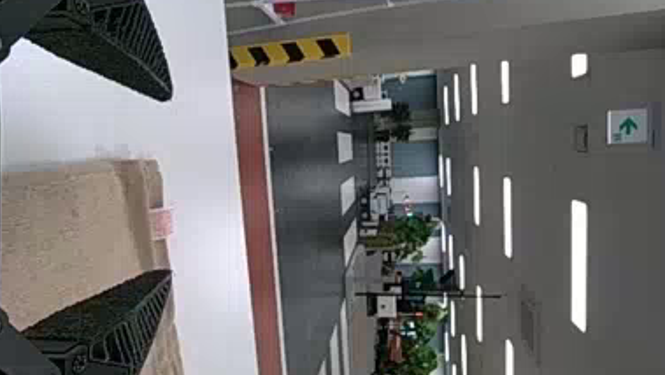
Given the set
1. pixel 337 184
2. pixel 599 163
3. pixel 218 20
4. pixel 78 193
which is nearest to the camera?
pixel 78 193

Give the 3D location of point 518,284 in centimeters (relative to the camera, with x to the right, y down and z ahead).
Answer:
(275.8, 144.7, 573.6)

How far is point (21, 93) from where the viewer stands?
0.227 m

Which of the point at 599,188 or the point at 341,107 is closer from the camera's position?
the point at 599,188

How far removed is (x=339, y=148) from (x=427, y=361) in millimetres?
7111

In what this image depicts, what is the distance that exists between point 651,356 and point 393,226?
6.711 metres

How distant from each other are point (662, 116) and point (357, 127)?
758.3cm

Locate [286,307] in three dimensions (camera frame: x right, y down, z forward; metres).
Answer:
(-0.408, 1.073, 3.385)

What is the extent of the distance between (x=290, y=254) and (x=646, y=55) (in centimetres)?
310.1

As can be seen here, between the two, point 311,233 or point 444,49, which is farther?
point 311,233

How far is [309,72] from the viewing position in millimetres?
2398

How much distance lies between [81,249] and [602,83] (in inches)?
152.94

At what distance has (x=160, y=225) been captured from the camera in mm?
317

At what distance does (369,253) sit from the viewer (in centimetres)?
944.1

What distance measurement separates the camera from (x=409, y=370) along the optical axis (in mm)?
10131

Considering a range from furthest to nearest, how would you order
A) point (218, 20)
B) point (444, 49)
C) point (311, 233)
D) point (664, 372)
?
point (311, 233)
point (664, 372)
point (444, 49)
point (218, 20)

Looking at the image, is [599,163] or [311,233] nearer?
[599,163]

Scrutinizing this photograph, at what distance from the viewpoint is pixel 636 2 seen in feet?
5.536

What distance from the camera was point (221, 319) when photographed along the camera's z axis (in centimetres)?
46.0

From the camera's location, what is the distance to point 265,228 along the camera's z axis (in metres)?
2.951

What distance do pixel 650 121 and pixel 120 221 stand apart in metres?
3.221

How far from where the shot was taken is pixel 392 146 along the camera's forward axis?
13712 mm

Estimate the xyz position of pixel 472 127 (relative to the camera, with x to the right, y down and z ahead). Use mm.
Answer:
(3108, -1345, 8529)
